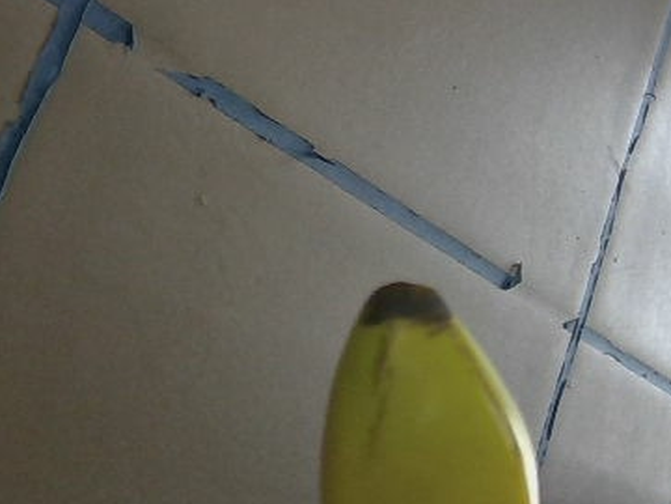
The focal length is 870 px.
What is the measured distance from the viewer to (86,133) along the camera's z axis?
1.026 ft

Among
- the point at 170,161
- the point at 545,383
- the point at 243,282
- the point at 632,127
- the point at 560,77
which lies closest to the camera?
the point at 170,161

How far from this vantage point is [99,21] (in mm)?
309

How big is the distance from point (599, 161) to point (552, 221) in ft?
0.211

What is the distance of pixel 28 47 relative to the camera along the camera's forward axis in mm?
293

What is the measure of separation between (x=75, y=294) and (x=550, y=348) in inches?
13.12

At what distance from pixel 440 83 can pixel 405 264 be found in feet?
0.314

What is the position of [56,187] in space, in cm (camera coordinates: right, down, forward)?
(-9.8, -2.3, 30.8)

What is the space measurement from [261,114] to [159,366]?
112 mm

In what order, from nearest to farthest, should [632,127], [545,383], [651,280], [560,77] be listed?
[560,77] → [545,383] → [632,127] → [651,280]

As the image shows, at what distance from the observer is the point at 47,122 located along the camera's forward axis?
0.302 meters

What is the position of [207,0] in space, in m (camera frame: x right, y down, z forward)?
(-0.051, -0.099, 0.340)

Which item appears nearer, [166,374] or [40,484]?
[40,484]

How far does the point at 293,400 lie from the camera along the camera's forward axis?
404mm

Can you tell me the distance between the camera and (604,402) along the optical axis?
614 millimetres

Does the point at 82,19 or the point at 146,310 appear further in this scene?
the point at 146,310

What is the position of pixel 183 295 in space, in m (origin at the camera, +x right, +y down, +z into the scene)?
(-0.061, 0.017, 0.353)

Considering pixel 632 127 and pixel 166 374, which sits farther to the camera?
pixel 632 127

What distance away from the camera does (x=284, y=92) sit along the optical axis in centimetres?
37.3

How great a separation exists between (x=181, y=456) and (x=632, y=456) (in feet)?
1.356

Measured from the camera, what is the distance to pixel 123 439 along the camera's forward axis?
1.130 ft

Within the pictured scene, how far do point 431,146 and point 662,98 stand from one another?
0.852 ft

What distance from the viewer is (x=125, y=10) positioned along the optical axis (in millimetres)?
315
